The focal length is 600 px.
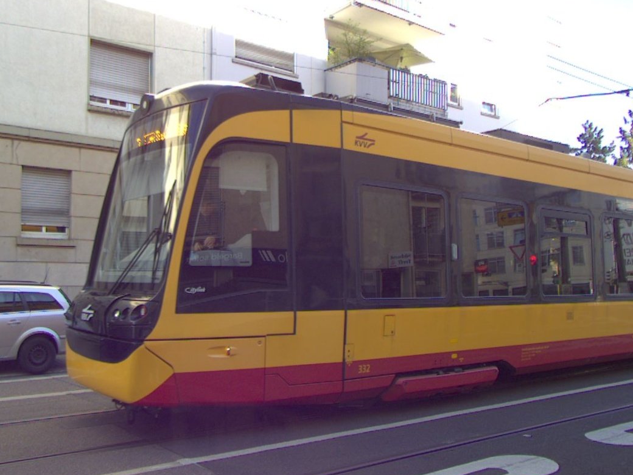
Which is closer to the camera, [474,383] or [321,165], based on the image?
[321,165]

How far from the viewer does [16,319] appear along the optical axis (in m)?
9.41

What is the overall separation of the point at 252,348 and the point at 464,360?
3.11 metres

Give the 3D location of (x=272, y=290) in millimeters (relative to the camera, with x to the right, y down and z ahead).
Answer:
(-441, 502, 5857)

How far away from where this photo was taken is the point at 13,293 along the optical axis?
9.58 meters

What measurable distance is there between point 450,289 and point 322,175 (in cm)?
254

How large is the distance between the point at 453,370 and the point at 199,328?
3.46 metres

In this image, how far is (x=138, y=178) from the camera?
7.10m

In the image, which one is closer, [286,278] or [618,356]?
[286,278]

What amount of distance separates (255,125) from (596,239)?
21.2 ft

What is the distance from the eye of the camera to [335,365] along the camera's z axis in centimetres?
616

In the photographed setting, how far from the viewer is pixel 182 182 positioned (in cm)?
649

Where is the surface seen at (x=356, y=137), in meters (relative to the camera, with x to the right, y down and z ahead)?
(0.39, -1.00, 6.48)

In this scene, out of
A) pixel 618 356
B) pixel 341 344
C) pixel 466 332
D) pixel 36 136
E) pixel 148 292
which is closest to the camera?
pixel 148 292

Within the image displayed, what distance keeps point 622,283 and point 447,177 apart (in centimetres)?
490

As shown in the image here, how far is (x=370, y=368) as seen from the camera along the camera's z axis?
6461mm

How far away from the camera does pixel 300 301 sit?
5.96 m

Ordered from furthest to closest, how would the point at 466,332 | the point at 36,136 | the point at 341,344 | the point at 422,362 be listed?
the point at 36,136, the point at 466,332, the point at 422,362, the point at 341,344

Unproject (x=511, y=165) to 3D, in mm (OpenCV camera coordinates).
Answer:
(2544, -912, 8490)

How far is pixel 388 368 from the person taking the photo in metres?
6.75

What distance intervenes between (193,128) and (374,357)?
3.03 m

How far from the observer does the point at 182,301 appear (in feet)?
17.5

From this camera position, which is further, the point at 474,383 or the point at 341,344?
the point at 474,383
